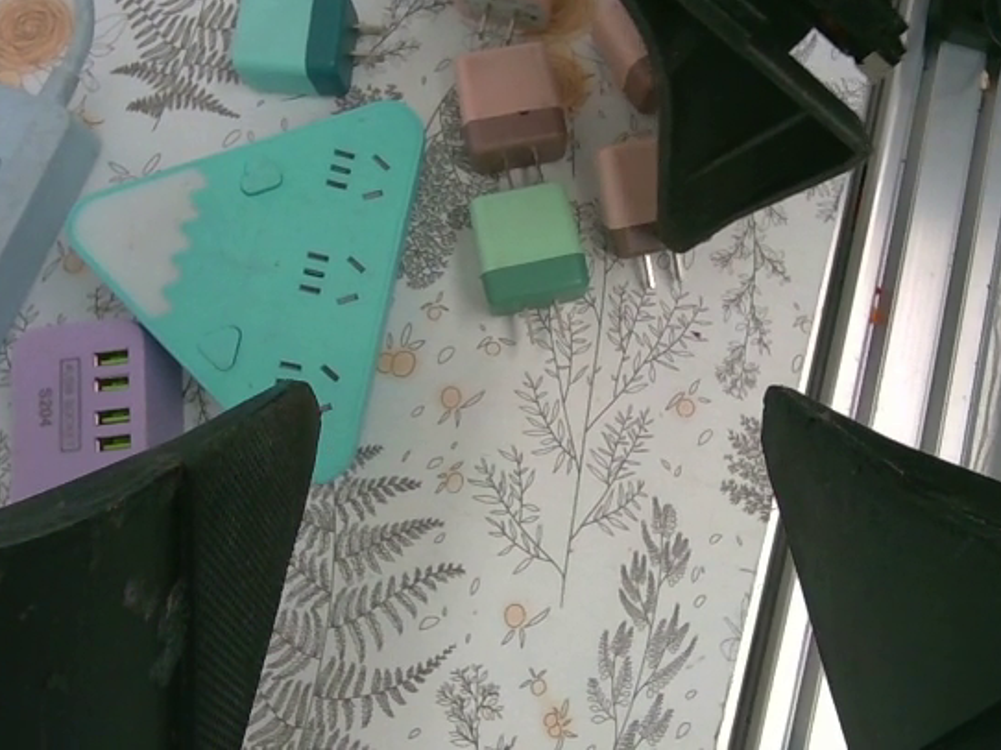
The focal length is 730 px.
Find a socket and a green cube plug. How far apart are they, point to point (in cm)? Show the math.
Socket: pixel (255, 252), depth: about 26.9 cm
Green cube plug: pixel (527, 231), depth: about 28.5 cm
Difference across the image: about 10.1 cm
Depth difference = 28.5 - 26.9 = 1.6 cm
Straight-line distance = sqrt(difference across the image^2 + depth difference^2) = sqrt(10.1^2 + 1.6^2) = 10.2 cm
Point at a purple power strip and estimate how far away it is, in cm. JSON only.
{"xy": [96, 385], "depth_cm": 26.6}
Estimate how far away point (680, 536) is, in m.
0.291
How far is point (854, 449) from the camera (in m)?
0.104
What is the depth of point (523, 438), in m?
0.296
